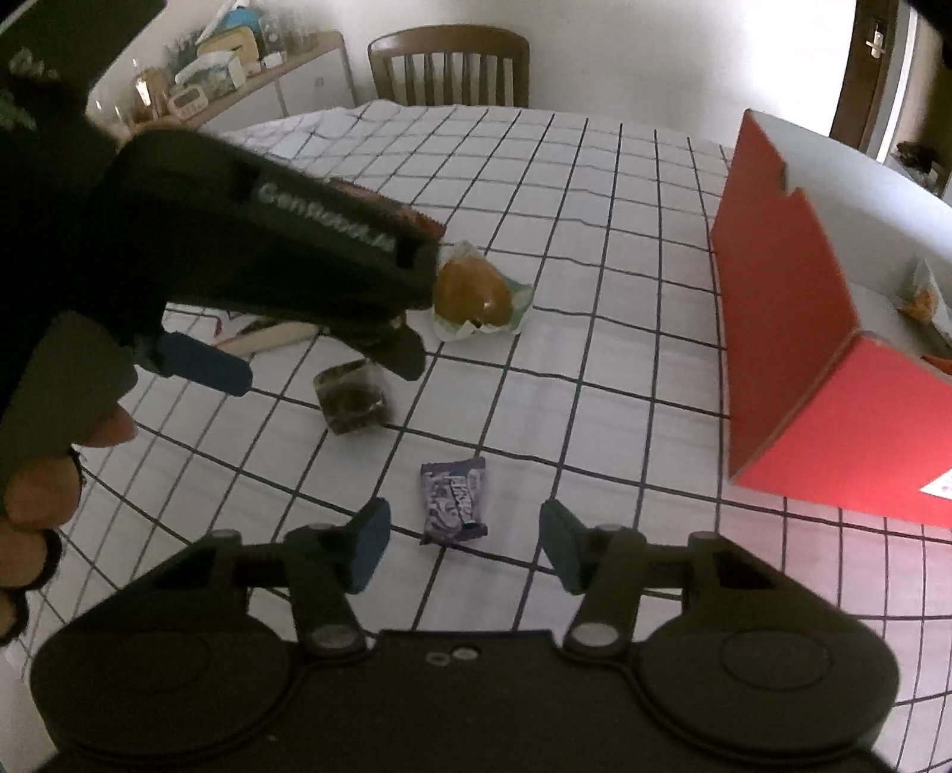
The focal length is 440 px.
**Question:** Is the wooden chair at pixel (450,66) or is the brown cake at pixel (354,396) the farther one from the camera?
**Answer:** The wooden chair

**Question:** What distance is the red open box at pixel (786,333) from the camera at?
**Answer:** 14 cm

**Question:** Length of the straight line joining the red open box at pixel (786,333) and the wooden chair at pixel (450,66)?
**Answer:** 109 cm

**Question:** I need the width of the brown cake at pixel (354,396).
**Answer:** 3 cm

